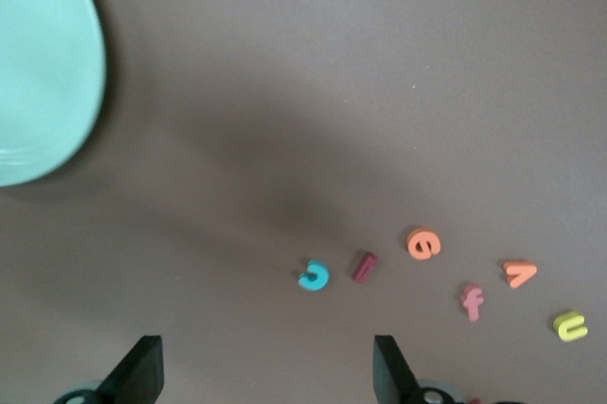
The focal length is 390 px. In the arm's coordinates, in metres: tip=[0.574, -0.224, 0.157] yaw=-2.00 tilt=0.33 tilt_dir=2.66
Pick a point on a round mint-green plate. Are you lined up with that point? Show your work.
Round mint-green plate: pixel (37, 48)
Spot straight below the gripper: (282, 199)
Gap right in the picture ≈ -0.164 m
Gap up in the picture ≈ 0.115 m
Picture right, in the arm's axes = (cos(yaw), sin(yaw)) = (cos(-2.00), sin(-2.00)) = (-0.416, -0.909)
Picture up, in the arm's axes = (-sin(yaw), cos(yaw)) = (0.909, -0.416)
Move = gap right × picture right + gap up × picture up = -0.164 × (-0.416, -0.909) + 0.115 × (0.909, -0.416) = (0.173, 0.101) m
Goal = tip + move = (0.574, -0.224) + (0.173, 0.101) = (0.747, -0.123) m
Length of the move = √(0.173² + 0.101²) = 0.200 m
Lined up (within 0.02 m)? 0.200 ≥ 0.02, so no
